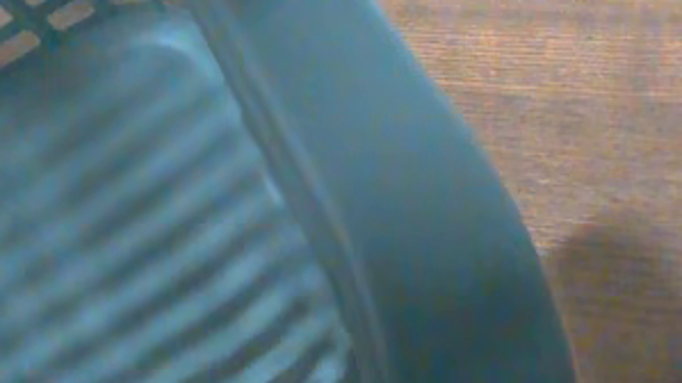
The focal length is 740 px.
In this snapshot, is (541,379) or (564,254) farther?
(564,254)

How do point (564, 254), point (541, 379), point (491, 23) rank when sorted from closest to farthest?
point (541, 379), point (564, 254), point (491, 23)

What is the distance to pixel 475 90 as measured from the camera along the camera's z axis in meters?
0.364

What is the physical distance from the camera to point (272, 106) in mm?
80

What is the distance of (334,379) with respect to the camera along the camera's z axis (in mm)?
327

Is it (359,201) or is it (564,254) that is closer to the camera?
(359,201)

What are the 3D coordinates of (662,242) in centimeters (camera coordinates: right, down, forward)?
(14.4, 2.3, 33.9)

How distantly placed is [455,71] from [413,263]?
0.983ft

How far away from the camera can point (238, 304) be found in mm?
337

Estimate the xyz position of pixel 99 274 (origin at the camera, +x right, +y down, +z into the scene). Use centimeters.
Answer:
(-11.6, 4.0, 34.9)

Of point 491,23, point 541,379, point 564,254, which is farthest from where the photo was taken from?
point 491,23

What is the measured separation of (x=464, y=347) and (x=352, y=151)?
0.024 metres

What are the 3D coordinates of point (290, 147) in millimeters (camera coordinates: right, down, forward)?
(-6, -5, 80)

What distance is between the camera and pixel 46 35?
0.359 metres

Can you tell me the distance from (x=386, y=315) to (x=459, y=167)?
18mm

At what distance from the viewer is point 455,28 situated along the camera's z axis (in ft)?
1.219

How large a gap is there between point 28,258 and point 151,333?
7.4 cm

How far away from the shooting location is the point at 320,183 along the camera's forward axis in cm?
8.0

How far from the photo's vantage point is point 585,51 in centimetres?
36.0

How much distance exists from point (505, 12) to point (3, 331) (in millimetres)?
291

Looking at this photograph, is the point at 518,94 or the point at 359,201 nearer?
the point at 359,201

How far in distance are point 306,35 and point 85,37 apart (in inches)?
12.44

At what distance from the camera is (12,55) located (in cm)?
36.3
